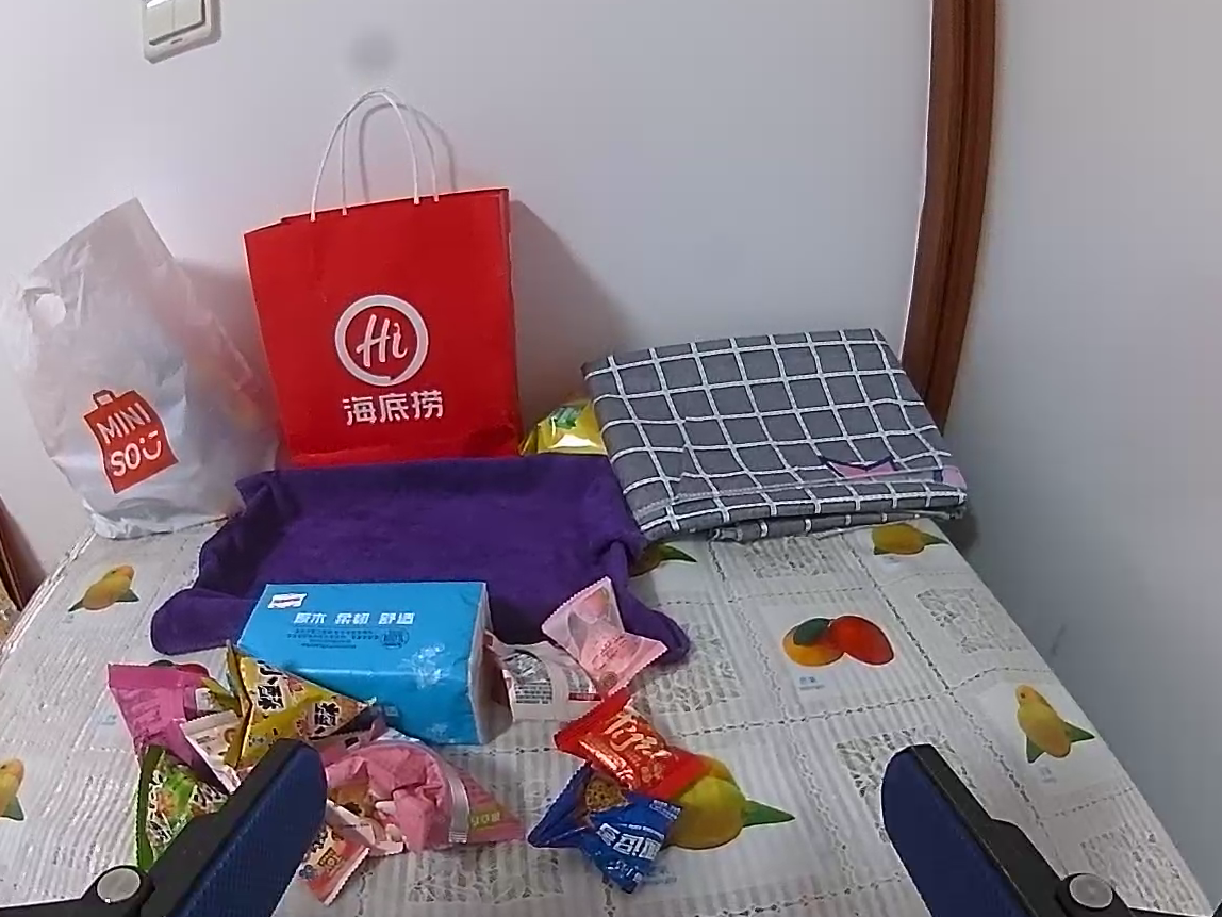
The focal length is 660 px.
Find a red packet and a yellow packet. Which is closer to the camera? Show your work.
Red packet: pixel (612, 735), depth ~ 35.3 cm
Yellow packet: pixel (571, 427), depth ~ 61.8 cm
Depths: 35.3 < 61.8
Closer: red packet
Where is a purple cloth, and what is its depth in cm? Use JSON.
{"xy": [541, 528], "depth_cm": 55.3}
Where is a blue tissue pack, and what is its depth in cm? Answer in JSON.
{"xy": [406, 649], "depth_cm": 35.6}
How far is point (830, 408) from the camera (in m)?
0.633
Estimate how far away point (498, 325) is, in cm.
53.6
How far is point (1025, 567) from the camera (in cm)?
59.7
